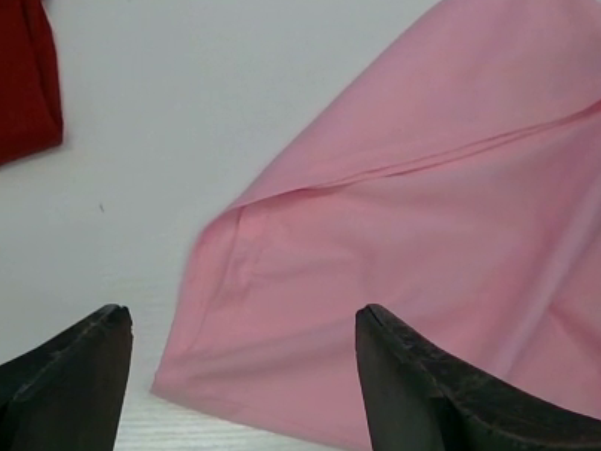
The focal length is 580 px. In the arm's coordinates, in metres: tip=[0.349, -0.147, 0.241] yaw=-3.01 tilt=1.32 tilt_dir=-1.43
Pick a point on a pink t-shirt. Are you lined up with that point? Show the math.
Pink t-shirt: at (506, 186)
Going straight down, the gripper lands at: (275, 431)
Gap right in the image ≈ 0.159 m
Gap up in the image ≈ 0.154 m
Image right, in the arm's axes = (cos(yaw), sin(yaw)) = (cos(-3.01), sin(-3.01)) = (-0.991, -0.131)
Image up, in the arm's axes = (-sin(yaw), cos(yaw)) = (0.131, -0.991)
Move = gap right * image right + gap up * image up = 0.159 * (-0.991, -0.131) + 0.154 * (0.131, -0.991) = (-0.137, -0.173) m
Target = tip + move = (0.349, -0.147) + (-0.137, -0.173) = (0.212, -0.320) m
Length of the move = sqrt((-0.137)^2 + (-0.173)^2) = 0.221 m
Lined up (within 0.02 m)? 0.221 >= 0.02, so no
